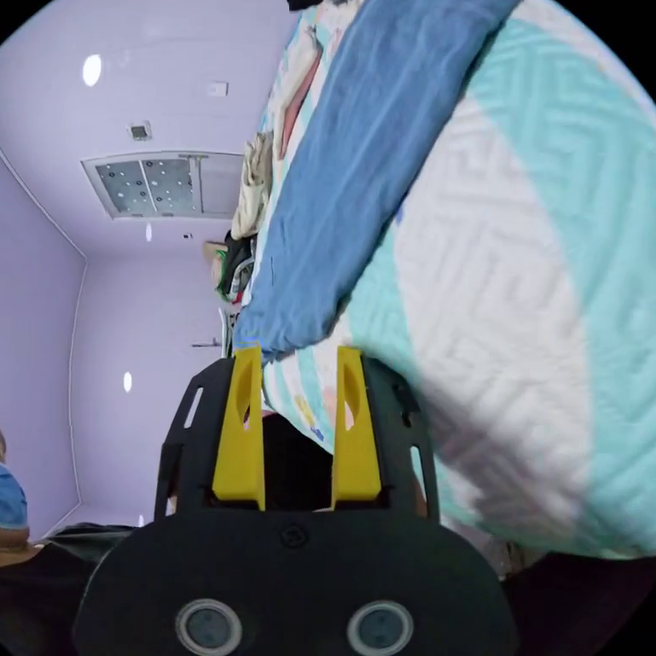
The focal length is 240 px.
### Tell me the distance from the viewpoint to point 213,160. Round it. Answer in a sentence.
The z-distance from the camera to point 213,160 is 131 centimeters.

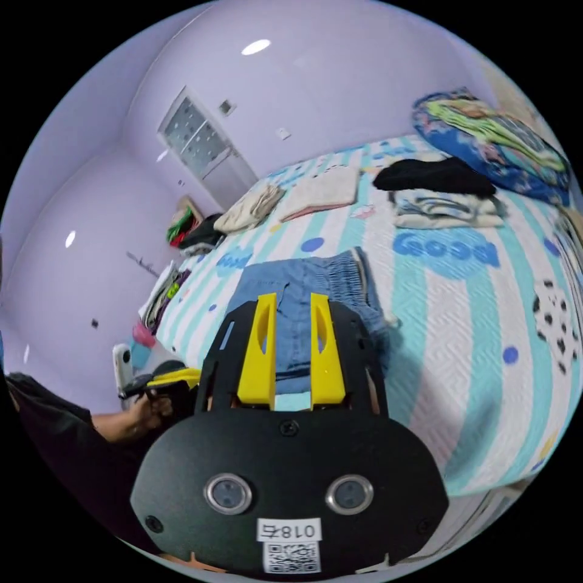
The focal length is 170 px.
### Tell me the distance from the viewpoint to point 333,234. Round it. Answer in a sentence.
The z-distance from the camera to point 333,234 is 39 centimeters.

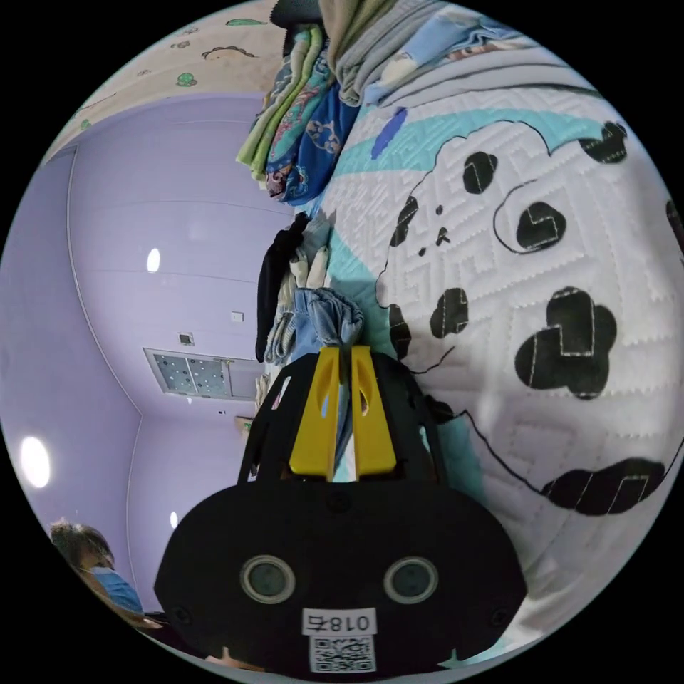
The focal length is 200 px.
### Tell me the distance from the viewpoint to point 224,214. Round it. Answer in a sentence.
The z-distance from the camera to point 224,214 is 91 centimeters.

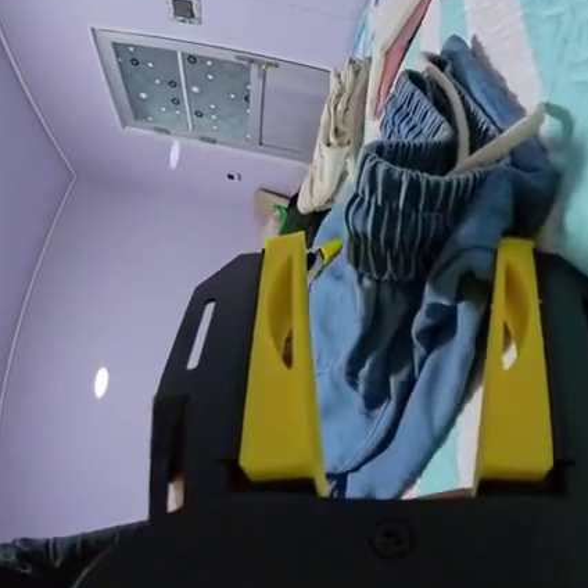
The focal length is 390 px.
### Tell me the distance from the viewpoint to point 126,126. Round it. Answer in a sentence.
The z-distance from the camera to point 126,126 is 229 centimeters.

